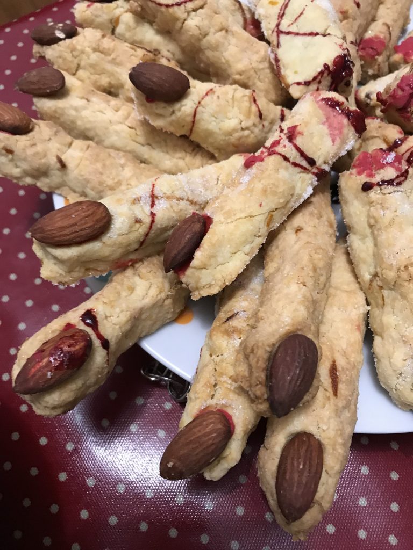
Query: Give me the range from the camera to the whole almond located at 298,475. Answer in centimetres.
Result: 16 cm
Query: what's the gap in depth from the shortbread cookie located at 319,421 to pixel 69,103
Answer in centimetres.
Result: 5 cm
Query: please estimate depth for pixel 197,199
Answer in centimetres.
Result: 20 cm
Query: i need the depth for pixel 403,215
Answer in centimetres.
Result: 18 cm
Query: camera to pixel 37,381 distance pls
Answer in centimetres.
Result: 17 cm
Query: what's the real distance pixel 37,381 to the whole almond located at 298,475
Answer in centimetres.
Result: 7 cm
